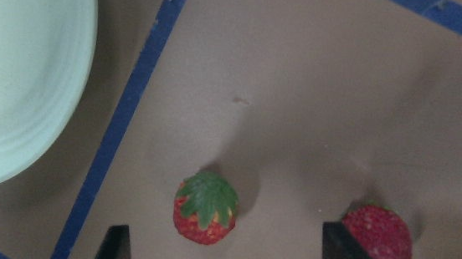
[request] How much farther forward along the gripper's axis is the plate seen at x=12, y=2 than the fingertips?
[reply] 0.043 meters.
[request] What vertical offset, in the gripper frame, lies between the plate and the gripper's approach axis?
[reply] Up 0.103 meters.
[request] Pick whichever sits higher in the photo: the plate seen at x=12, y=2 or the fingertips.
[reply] The plate seen at x=12, y=2.
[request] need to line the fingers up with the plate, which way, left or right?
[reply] Left.
